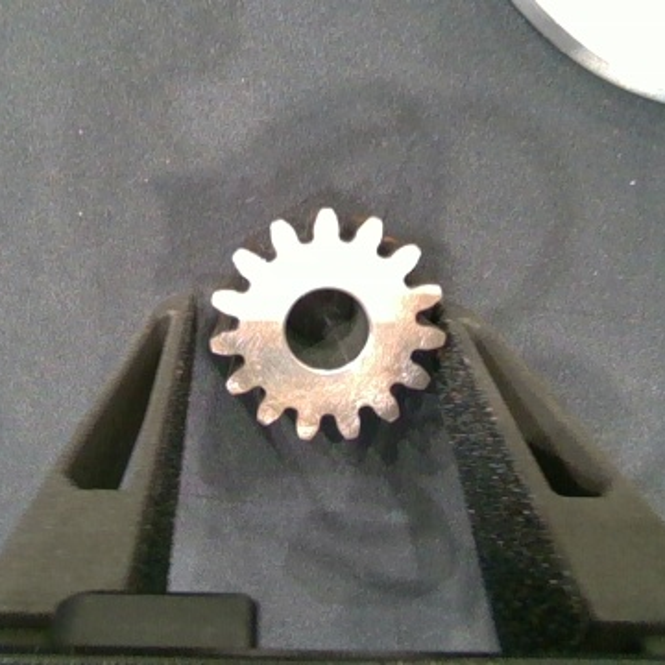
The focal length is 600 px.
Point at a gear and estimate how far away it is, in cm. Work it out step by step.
Position in the image: (338, 266)
Edges: (327, 209), (327, 414)
Span in the image = 414 − 209 = 205 px
Physical span ≈ 3.9 cm
Distance from the camera = focal length × physical span ÷ span in the image = 600 × 3.9 ÷ 205 = 11.4 cm
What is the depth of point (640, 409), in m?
0.14
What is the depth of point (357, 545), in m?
0.14
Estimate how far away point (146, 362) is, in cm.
10.2
